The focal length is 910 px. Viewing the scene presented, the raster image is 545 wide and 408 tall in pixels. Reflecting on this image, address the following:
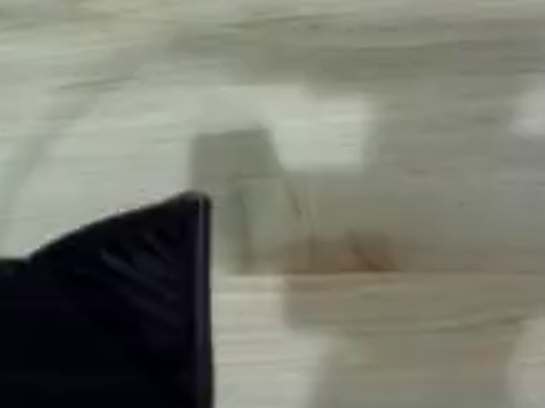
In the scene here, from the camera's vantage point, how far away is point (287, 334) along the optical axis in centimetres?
43.8

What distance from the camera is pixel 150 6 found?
1.423 feet

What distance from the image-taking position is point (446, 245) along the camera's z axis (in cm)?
43.5

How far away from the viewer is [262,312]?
0.438 metres

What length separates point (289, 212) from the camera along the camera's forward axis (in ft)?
1.430

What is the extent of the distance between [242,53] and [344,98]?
0.053 m

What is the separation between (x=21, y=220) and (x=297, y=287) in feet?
0.456

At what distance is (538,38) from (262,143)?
0.138 m

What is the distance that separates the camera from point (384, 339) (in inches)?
17.21

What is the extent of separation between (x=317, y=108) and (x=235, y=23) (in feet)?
0.186

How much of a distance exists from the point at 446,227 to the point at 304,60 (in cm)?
10.3

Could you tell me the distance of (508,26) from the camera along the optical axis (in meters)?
0.430

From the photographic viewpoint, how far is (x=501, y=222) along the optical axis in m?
0.434

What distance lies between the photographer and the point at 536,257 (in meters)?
0.434

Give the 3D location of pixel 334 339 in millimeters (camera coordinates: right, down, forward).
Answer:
(29, 64, 438)

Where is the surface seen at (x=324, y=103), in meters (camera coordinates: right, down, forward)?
(0.025, -0.048, 0.433)

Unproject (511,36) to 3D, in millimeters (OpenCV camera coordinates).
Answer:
(111, -79, 430)

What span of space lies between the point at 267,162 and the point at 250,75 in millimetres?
43
